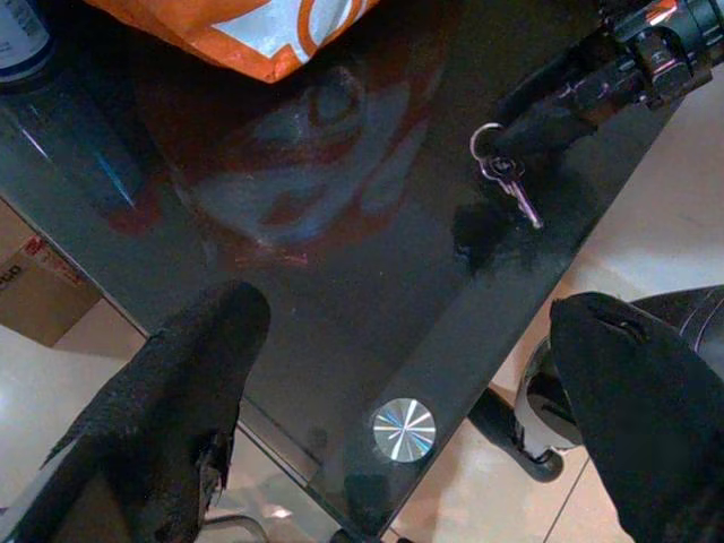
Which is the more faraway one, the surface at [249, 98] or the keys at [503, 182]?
The more distant is the surface at [249, 98].
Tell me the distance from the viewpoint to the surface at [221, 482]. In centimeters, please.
The surface at [221, 482] sits about 7.7 cm away.
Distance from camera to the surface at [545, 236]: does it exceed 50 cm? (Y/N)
N
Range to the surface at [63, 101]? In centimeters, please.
The camera is 31.9 cm from the surface at [63, 101].
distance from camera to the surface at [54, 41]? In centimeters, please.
33.6 cm or so.
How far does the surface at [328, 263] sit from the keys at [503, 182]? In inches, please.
~4.4 in
